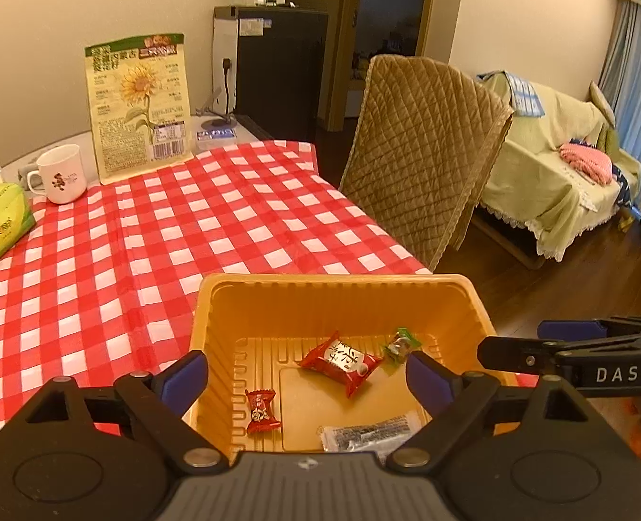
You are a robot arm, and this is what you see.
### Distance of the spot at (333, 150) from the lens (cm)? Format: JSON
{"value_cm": 265.9}

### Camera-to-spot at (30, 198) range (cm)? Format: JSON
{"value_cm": 48.5}

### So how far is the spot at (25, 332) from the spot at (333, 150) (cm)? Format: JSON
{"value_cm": 257.1}

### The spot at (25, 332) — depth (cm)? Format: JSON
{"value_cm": 30.4}

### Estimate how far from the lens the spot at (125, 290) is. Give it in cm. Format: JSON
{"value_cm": 37.4}

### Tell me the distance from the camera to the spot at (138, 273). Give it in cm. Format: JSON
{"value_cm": 39.7}

